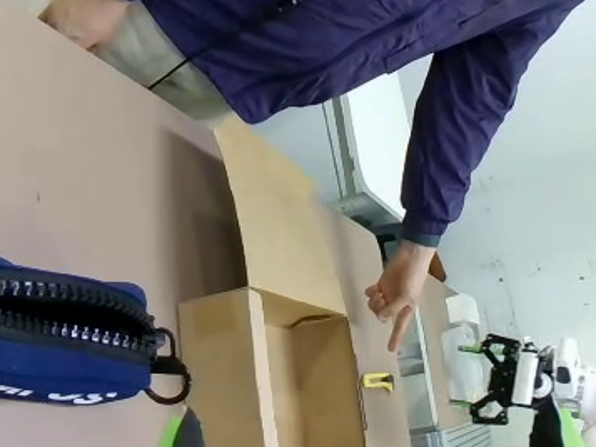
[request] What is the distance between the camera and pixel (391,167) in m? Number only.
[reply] 1.53
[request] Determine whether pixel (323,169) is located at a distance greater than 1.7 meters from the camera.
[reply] yes
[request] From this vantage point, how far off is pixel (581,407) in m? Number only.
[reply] 0.82
